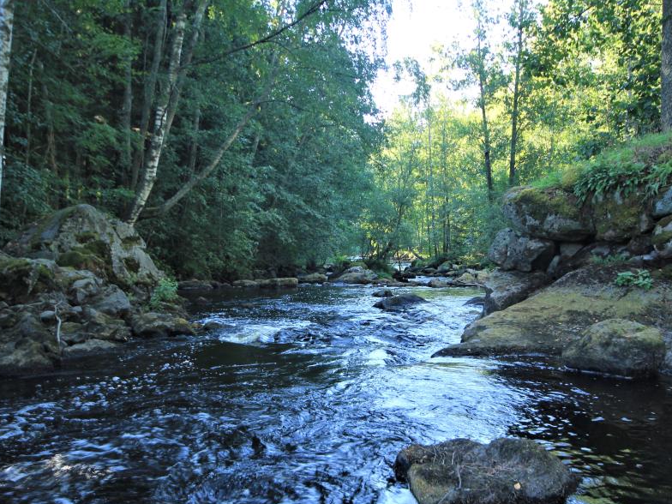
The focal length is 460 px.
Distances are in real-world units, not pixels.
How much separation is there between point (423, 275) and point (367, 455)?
30.0 m

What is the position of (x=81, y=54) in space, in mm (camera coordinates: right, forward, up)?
(-7341, 12930, 5701)

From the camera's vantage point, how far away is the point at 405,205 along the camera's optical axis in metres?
37.7

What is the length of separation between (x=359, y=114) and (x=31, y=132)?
14.5m

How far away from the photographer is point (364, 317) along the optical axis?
13.0 meters

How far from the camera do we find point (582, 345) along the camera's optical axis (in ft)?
22.9

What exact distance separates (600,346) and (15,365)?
8.50 metres

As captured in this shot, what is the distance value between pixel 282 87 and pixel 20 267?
40.0 ft

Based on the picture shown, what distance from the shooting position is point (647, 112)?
1367 centimetres

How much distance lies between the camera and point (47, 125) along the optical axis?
13075 mm

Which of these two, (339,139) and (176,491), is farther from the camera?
(339,139)

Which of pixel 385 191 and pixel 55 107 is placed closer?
pixel 55 107

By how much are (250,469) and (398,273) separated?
94.6 ft

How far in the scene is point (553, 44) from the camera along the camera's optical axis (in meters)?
14.3

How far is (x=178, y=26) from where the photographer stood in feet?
44.7

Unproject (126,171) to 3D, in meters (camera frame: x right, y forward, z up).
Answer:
(-7.75, 16.64, 2.99)

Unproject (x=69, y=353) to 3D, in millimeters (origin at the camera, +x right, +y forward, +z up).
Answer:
(-4612, 7741, -1754)

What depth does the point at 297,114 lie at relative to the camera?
21.9m

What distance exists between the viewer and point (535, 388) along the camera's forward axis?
20.0 feet

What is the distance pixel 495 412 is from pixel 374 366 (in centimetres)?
261

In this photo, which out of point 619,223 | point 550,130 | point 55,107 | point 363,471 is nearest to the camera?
point 363,471

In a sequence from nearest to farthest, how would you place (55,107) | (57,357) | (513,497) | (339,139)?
(513,497)
(57,357)
(55,107)
(339,139)

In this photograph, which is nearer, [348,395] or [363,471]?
[363,471]
